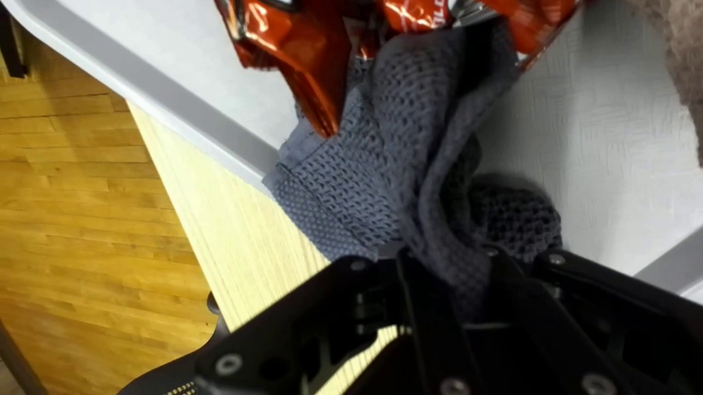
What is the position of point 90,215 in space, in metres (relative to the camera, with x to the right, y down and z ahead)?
(-1.057, 0.092, 1.600)

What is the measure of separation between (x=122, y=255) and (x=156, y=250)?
21.0 centimetres

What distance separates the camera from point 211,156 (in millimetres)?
231

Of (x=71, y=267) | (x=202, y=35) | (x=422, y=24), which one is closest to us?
(x=422, y=24)

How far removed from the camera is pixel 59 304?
2038 mm

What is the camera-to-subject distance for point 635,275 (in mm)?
186

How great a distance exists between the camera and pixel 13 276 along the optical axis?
2087 millimetres

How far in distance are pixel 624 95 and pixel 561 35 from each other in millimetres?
34

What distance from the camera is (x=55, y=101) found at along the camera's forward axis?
1375mm

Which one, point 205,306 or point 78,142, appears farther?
point 205,306

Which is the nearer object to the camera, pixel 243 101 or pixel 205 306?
pixel 243 101

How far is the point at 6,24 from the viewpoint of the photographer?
118.4 cm

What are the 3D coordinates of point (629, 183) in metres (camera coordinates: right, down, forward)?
(0.117, -0.004, 0.170)

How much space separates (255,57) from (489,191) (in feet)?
0.38

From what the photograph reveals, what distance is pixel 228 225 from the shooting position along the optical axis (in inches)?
10.79

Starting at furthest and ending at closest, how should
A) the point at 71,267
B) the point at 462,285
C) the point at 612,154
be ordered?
the point at 71,267 > the point at 612,154 > the point at 462,285

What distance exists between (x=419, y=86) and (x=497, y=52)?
2.7 cm

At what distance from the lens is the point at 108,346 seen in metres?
2.05

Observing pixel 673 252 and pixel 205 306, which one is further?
pixel 205 306

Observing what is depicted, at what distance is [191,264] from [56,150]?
0.65m

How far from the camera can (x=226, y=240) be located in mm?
282

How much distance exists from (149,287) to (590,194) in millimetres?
1819

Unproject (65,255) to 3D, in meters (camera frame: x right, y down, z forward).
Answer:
(-1.305, 0.284, 1.803)
